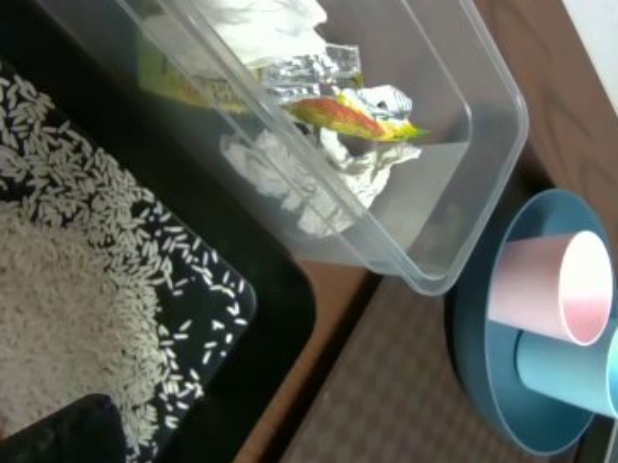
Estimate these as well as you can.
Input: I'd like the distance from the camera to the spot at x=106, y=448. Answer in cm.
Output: 9.8 cm
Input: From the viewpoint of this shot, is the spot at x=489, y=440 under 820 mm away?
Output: Yes
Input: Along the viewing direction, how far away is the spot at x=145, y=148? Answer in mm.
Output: 264 mm
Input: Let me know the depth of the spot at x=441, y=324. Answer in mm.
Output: 392 mm
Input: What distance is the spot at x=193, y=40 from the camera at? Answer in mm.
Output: 187 mm
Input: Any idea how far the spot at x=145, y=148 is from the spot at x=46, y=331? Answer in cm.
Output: 8.8 cm
